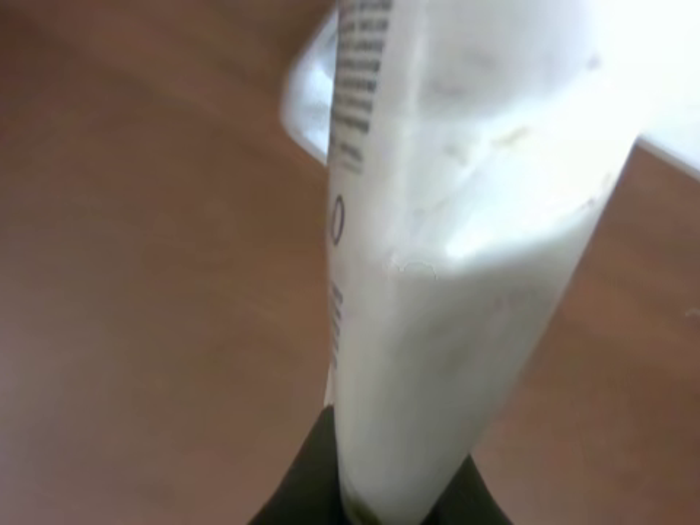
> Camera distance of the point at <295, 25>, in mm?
About 345 mm.
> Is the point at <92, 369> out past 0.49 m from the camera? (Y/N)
N.
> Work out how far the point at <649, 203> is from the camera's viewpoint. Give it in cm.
About 34.0 cm.
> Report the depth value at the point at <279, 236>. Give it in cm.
About 31.7 cm.
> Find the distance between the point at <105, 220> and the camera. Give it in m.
About 0.312 m.
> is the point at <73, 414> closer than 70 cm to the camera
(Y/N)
Y.
